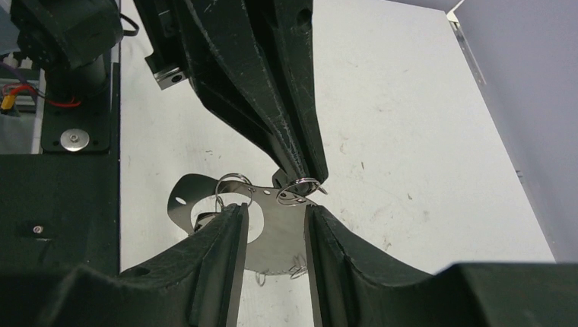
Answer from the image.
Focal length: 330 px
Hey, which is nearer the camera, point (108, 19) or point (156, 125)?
point (108, 19)
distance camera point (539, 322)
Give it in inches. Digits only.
1.2
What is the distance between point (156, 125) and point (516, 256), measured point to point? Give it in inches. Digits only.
24.3
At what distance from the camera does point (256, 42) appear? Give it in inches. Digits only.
5.1
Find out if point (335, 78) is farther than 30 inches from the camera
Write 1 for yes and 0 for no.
0
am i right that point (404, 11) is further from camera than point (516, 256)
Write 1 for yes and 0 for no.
1
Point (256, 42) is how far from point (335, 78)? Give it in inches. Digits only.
18.7
